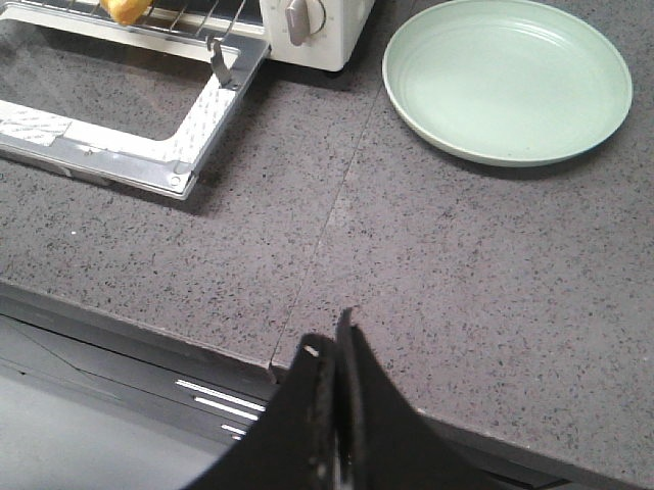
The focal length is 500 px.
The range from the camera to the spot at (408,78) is 437 mm.
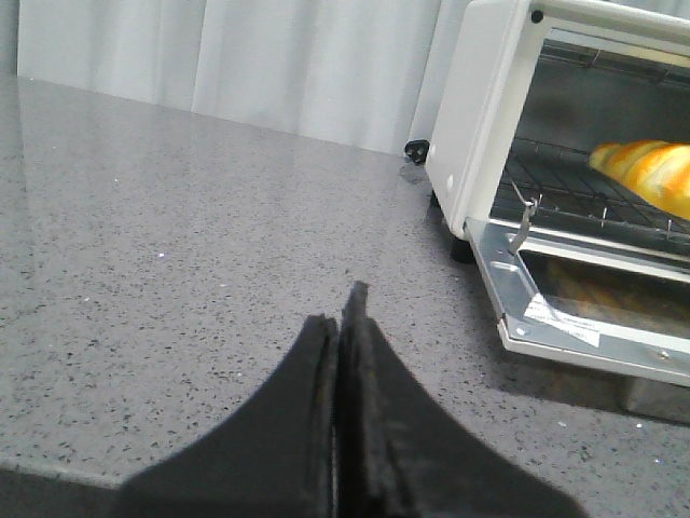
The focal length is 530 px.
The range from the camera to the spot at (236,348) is 268 mm.
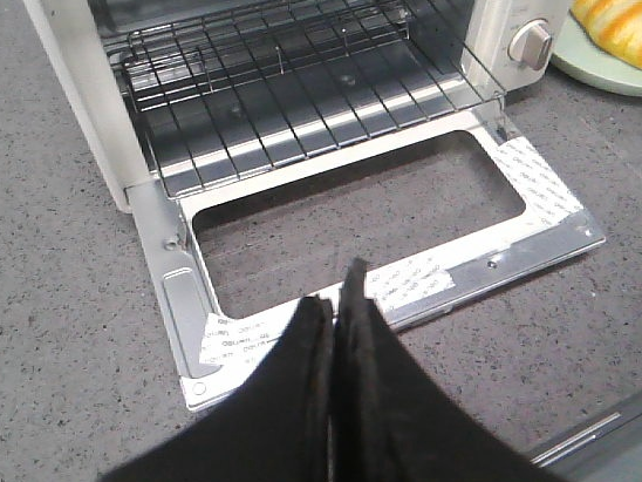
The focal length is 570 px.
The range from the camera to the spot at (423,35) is 492 mm.
